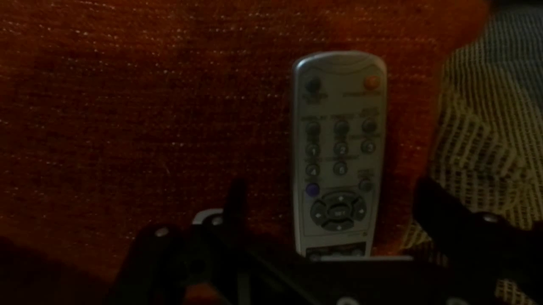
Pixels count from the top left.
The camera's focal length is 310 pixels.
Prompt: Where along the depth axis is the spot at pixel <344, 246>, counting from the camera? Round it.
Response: 17 cm

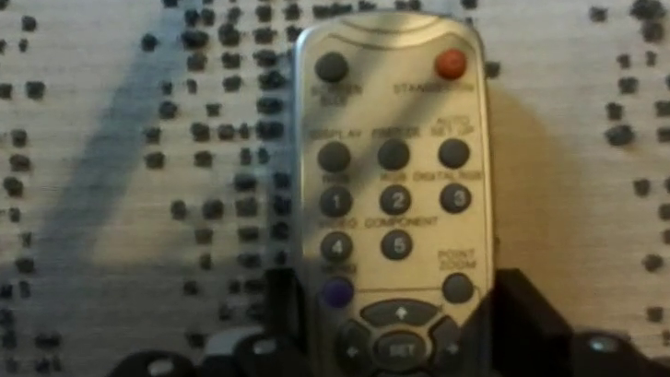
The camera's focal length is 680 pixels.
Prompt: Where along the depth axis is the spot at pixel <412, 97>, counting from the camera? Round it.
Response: 16 cm

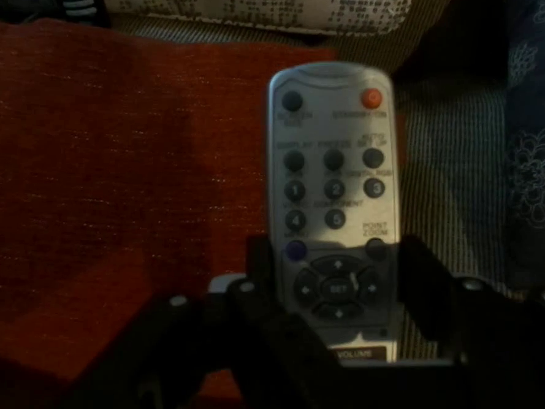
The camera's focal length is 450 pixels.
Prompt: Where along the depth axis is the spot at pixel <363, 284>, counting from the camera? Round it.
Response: 16 cm

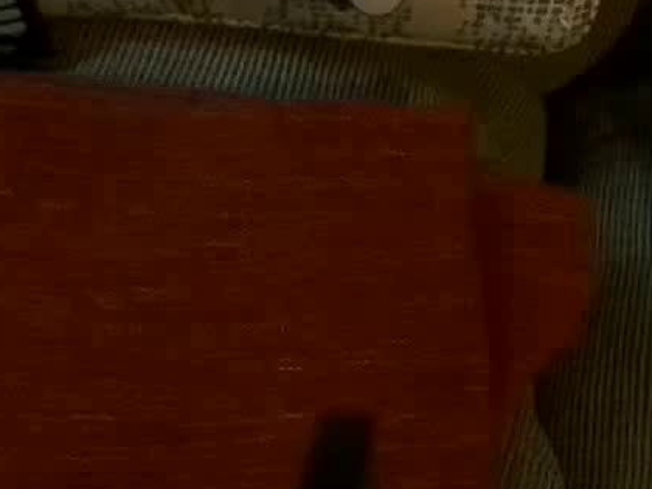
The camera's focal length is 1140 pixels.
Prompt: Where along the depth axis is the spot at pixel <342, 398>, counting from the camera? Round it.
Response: 58 cm

